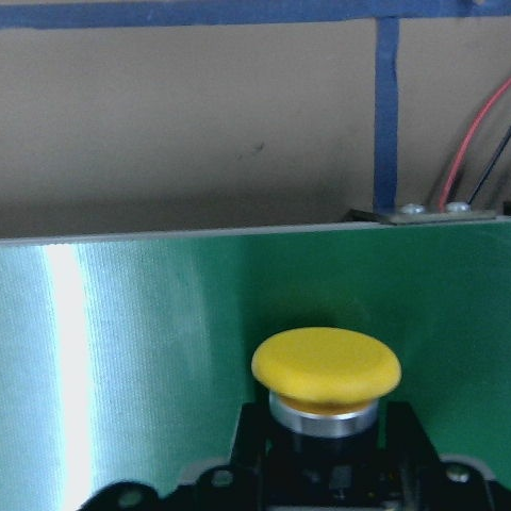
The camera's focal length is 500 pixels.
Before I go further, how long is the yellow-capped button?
4.2 cm
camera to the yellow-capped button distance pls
13.7 cm
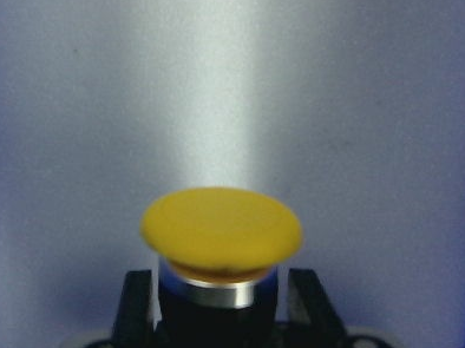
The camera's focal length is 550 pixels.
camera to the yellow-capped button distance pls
13.9 cm
